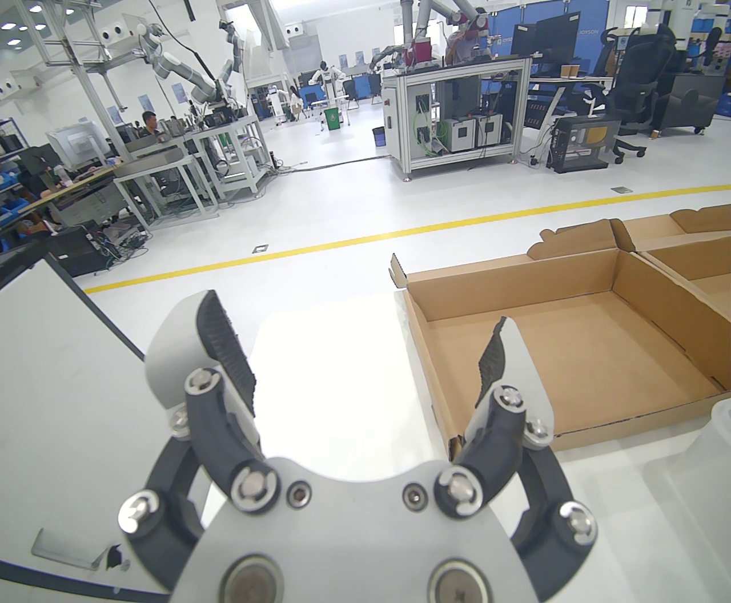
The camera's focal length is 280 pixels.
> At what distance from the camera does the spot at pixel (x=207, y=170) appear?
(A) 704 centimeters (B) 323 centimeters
B
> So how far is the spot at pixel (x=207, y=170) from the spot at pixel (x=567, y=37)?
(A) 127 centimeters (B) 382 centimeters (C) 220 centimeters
B
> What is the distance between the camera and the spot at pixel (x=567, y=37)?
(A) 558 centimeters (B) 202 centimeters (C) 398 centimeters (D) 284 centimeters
B
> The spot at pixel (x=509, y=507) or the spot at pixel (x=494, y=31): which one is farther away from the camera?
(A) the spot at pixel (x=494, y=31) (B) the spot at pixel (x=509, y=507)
A
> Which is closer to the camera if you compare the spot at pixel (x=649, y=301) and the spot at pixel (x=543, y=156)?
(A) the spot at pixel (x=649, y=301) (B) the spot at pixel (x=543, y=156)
A
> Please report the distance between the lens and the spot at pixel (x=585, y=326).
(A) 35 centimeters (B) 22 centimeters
A
